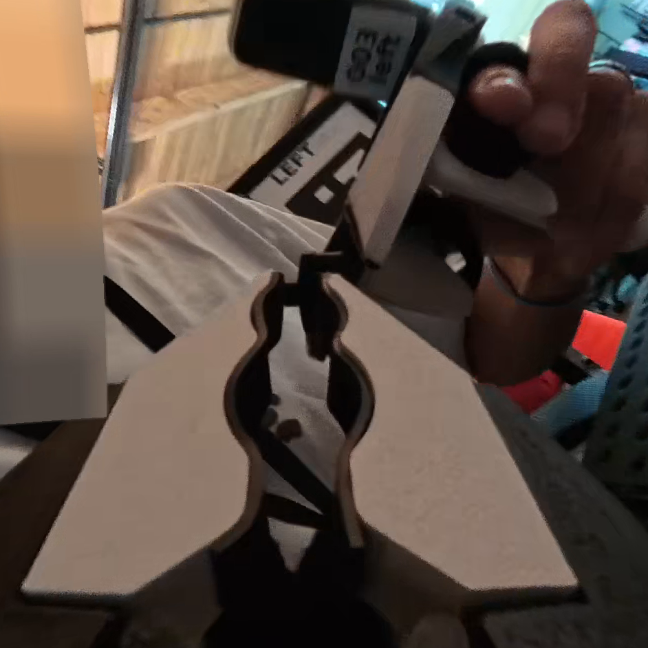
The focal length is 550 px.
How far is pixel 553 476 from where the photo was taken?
0.079 metres

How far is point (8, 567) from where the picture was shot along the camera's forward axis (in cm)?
6.4

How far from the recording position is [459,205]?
0.235 m

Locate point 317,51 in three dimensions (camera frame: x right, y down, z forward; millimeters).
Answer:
(-4, -122, 252)

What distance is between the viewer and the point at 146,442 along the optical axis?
0.271ft

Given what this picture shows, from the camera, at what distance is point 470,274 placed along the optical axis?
25.7 cm

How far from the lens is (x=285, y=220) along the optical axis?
45.7 centimetres

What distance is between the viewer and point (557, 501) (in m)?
0.075

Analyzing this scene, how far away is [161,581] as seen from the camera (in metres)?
0.063

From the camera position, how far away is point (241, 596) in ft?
0.804
